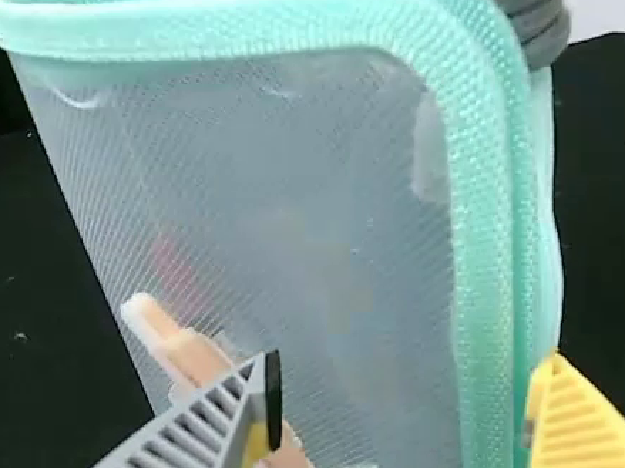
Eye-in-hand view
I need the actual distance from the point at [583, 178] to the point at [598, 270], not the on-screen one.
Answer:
3.7 inches.
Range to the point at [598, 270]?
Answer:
15.4 inches.
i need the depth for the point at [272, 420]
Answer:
4.6 inches.
